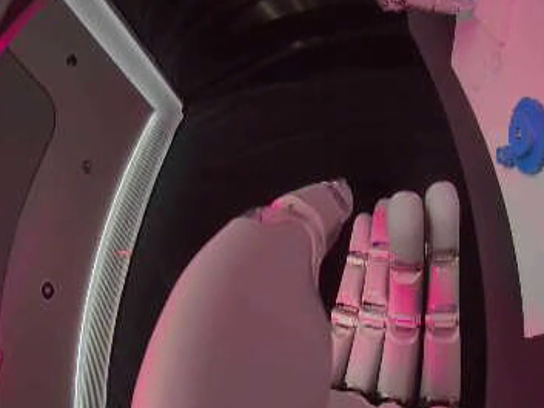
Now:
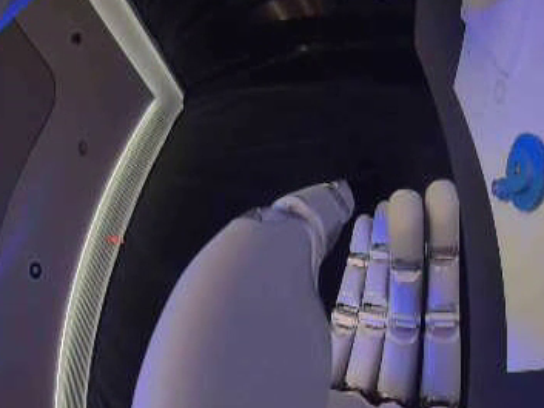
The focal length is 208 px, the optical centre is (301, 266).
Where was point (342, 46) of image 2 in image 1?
[336, 38]
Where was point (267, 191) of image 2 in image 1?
[268, 191]
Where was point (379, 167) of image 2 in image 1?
[382, 152]
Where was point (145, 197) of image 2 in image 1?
[151, 209]
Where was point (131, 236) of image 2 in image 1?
[141, 248]
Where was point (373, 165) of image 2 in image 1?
[376, 152]
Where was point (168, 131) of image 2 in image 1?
[170, 141]
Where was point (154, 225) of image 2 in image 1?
[163, 235]
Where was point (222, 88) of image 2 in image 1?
[220, 93]
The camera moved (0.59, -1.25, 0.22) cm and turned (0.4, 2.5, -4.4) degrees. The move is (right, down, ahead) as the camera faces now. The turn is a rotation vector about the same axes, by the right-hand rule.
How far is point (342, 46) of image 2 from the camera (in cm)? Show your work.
In image 1: (336, 38)
Lens distortion: too large to triangulate
Estimated depth: about 90.0 cm
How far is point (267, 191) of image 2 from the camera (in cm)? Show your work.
In image 1: (268, 191)
Lens distortion: too large to triangulate
Estimated depth: about 80.7 cm
